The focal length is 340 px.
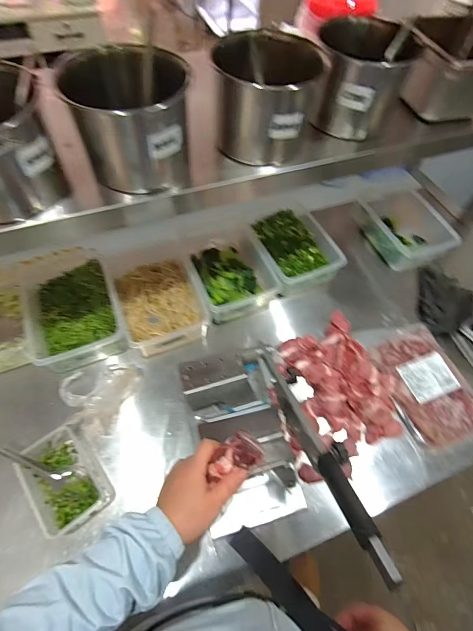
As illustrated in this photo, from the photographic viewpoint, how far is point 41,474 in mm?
523

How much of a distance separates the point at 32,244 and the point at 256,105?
56.1 centimetres

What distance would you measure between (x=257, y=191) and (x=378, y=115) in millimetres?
306

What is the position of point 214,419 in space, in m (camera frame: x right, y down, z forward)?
(-0.032, 0.153, 0.504)

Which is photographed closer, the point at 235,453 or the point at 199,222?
the point at 235,453

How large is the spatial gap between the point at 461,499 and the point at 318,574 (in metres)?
0.62

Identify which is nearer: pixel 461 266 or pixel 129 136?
pixel 129 136

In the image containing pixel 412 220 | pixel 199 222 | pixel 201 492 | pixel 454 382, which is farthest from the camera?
pixel 412 220

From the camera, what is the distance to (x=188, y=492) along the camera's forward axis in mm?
392

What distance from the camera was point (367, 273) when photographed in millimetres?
870

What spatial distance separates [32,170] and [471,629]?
1.68 metres

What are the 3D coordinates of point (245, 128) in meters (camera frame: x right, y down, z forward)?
(0.013, -0.258, 0.471)

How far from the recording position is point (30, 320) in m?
0.60

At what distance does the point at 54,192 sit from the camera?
0.44 meters

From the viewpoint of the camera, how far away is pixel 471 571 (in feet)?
3.88

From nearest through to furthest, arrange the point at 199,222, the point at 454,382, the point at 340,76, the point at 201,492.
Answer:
1. the point at 201,492
2. the point at 340,76
3. the point at 454,382
4. the point at 199,222

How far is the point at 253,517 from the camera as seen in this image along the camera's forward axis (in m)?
0.49

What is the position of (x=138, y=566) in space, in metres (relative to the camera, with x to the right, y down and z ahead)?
(-0.098, 0.251, 0.341)

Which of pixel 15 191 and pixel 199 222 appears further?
pixel 199 222

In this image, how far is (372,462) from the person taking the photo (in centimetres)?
58.6

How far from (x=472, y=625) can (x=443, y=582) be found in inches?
4.83

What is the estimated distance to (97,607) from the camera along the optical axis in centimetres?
31.0

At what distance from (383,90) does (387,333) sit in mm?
424
